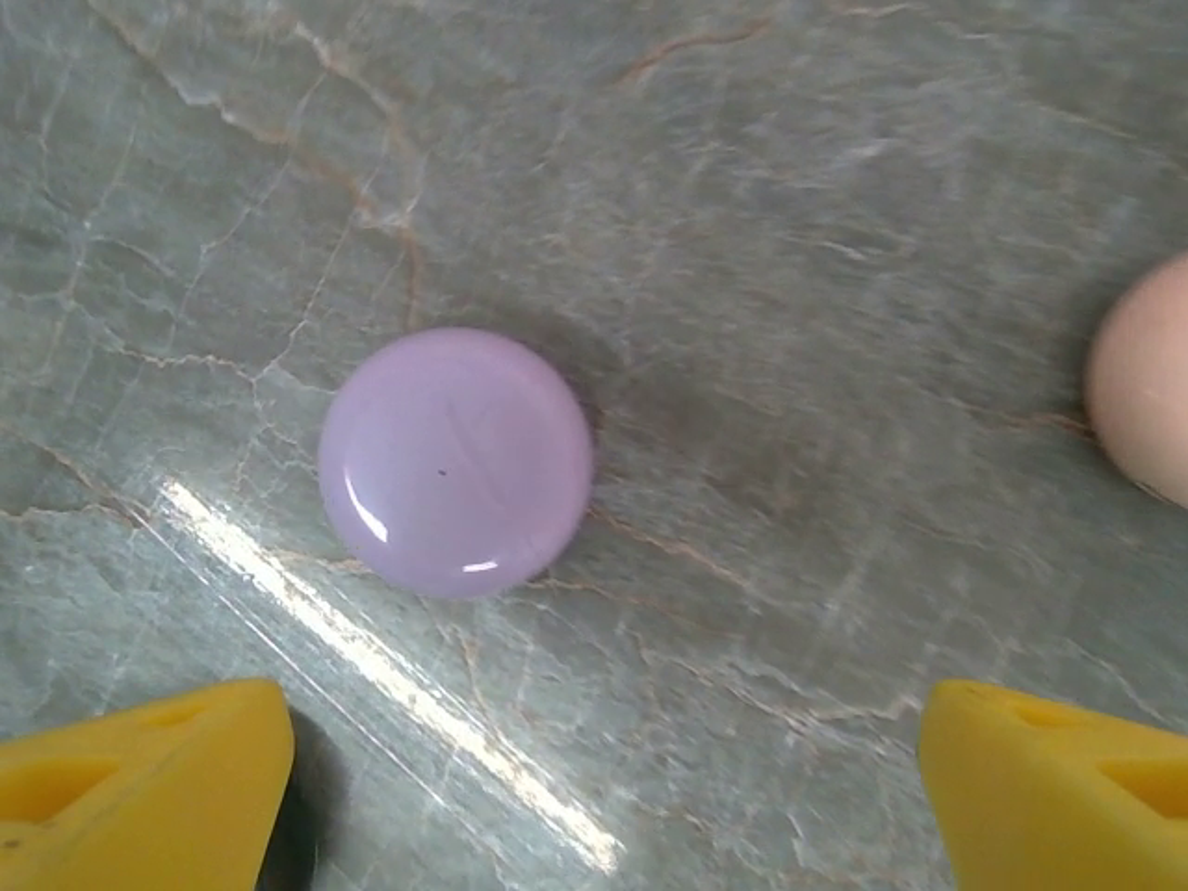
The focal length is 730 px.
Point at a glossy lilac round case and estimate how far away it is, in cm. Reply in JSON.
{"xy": [457, 461], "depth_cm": 12.5}
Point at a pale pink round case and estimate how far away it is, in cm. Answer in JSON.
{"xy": [1142, 381], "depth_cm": 12.4}
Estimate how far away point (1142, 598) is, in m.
0.14
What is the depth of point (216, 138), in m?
0.14
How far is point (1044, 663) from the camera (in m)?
0.15
